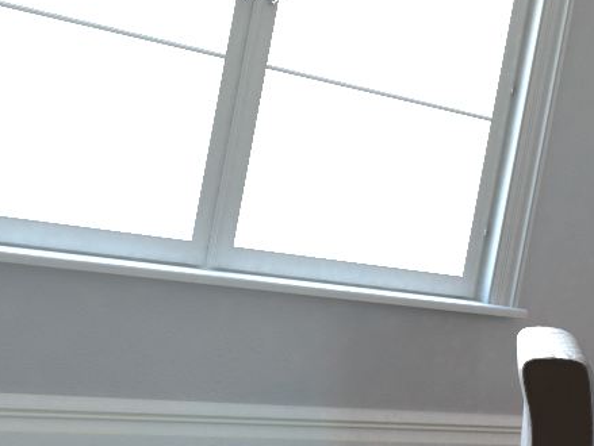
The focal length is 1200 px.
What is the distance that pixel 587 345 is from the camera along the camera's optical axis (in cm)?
478

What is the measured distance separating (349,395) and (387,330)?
0.87ft

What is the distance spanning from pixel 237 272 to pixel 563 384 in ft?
4.21

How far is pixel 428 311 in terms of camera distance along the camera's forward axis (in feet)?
14.2

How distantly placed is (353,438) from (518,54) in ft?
5.09

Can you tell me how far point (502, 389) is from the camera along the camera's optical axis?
15.0 ft

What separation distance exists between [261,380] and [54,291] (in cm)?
79

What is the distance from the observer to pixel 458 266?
4631mm

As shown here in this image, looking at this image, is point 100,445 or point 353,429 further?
point 353,429

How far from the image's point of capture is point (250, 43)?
386 cm

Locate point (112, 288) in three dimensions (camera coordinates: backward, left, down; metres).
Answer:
(-3.71, 0.55, 0.20)

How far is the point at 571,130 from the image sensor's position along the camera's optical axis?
4.58 metres

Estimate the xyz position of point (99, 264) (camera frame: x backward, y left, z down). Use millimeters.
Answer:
(-3606, 578, 120)

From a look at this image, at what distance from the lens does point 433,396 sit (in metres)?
4.41

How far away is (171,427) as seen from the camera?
3.85m

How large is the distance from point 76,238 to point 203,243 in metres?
0.42

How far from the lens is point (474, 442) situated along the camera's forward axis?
177 inches

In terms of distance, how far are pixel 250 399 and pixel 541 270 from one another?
1.31m

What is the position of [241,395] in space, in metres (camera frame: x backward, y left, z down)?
(-3.99, 0.18, 0.57)
